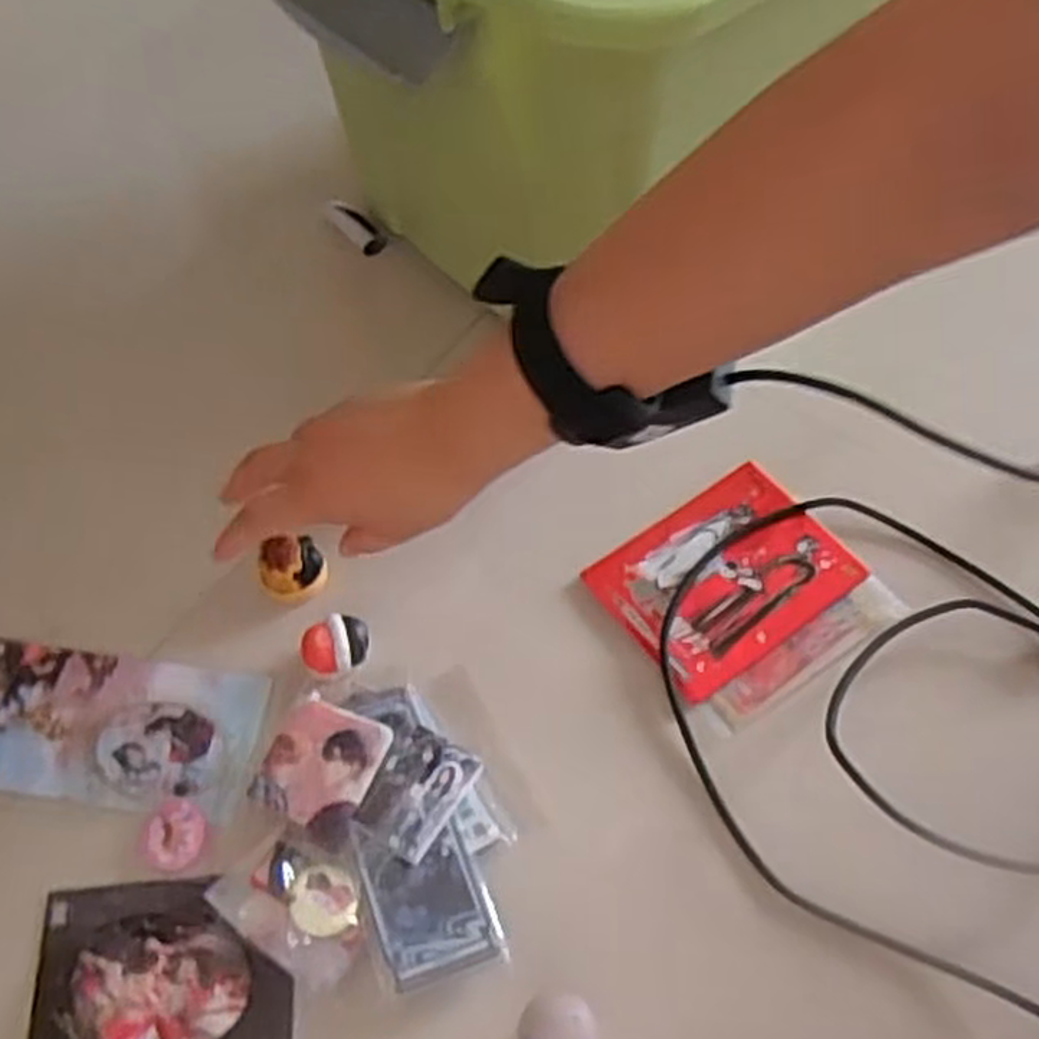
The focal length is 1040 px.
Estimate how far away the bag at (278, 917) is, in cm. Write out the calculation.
Opposite edges: (237, 863), (352, 964)
True span ≈ 7.1 cm
Apparent span = √((352 - 237)² + (964 - 863)²) = 153 px
Depth = focal length · true span / apparent span = 1040 · 7.1 / 153 = 48.3 cm
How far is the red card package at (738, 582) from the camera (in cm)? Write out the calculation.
Opposite edges: (643, 649), (815, 518)
True span ≈ 11.9 cm
Apparent span = √((815 - 643)² + (649 - 518)²) = 216 px
Depth = focal length · true span / apparent span = 1040 · 11.9 / 216 = 57.3 cm
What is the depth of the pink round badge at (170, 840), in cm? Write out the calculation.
Opposite edges: (174, 797), (174, 873)
True span ≈ 3.7 cm
Apparent span = 873 - 797 = 76 px
Depth = focal length · true span / apparent span = 1040 · 3.7 / 76 = 50.6 cm
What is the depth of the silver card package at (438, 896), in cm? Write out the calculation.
Opposite edges: (360, 832), (415, 988)
True span ≈ 7.6 cm
Apparent span = √((415 - 360)² + (988 - 832)²) = 165 px
Depth = focal length · true span / apparent span = 1040 · 7.6 / 165 = 47.9 cm
